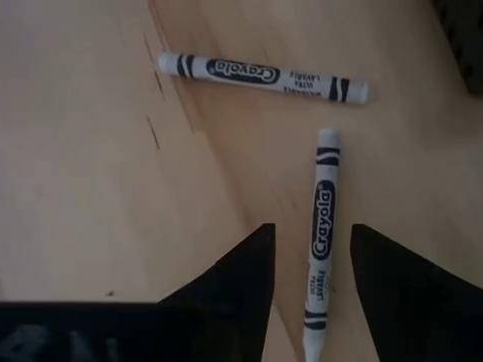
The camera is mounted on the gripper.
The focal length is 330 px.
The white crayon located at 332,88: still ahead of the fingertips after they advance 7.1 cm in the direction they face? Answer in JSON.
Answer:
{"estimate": false}
